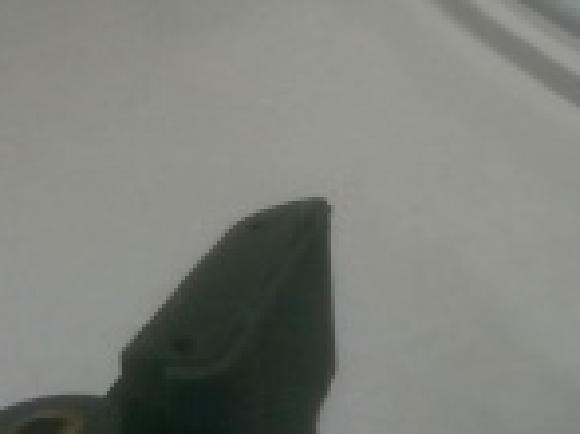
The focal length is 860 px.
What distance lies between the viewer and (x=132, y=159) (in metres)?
0.194

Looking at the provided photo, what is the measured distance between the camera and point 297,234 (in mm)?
89

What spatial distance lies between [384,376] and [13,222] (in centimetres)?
8.5

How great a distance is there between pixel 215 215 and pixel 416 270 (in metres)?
0.043

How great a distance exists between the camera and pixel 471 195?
0.169m

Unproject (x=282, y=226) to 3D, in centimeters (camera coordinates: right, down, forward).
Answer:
(0.0, 0.1, 9.2)

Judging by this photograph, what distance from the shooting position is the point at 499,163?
0.173 meters

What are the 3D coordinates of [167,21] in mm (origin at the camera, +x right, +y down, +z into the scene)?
(-28, -47, 219)

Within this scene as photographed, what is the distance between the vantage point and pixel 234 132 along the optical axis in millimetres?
193

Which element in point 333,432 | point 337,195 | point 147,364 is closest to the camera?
point 147,364

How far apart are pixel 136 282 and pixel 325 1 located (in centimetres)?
8.4

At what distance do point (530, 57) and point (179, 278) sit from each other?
90 mm

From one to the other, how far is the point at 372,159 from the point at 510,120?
31mm

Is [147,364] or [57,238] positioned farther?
[57,238]

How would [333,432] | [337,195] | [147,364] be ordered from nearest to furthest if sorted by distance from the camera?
1. [147,364]
2. [333,432]
3. [337,195]

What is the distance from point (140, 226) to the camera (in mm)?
183

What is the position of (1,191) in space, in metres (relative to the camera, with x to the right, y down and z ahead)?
(-0.057, -0.005, 0.196)

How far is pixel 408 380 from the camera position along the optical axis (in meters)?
0.149

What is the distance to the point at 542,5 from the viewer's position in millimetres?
186

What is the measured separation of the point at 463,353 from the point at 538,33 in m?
0.084

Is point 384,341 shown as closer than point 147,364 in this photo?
No

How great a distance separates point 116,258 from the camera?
0.179m
